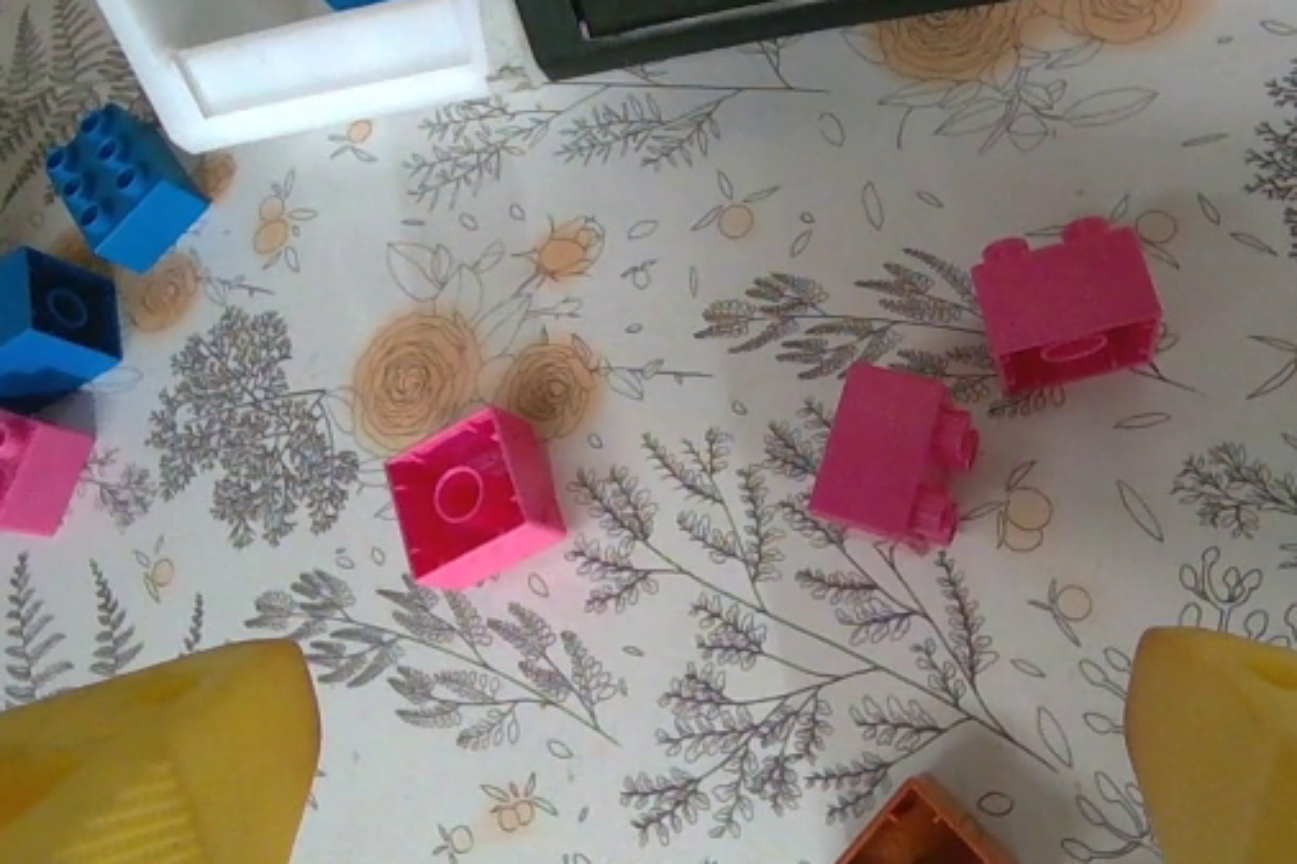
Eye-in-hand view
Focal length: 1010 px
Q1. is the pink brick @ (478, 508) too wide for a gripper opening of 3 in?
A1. no

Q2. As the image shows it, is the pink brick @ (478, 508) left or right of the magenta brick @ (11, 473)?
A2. right

